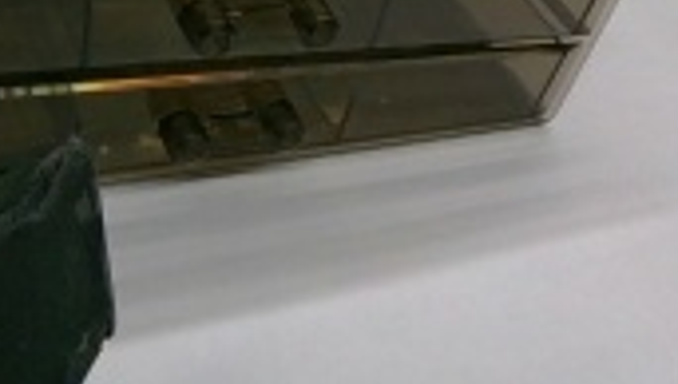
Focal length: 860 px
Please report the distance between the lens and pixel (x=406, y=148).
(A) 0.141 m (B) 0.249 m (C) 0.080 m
(B)
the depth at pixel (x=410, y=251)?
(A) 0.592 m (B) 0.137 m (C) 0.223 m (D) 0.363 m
(C)
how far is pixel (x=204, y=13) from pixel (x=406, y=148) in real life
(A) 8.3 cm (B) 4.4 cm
(A)
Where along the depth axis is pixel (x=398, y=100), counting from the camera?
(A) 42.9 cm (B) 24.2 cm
(B)
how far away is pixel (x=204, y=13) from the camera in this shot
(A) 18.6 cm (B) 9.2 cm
(A)
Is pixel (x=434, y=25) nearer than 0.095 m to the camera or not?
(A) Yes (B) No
(B)
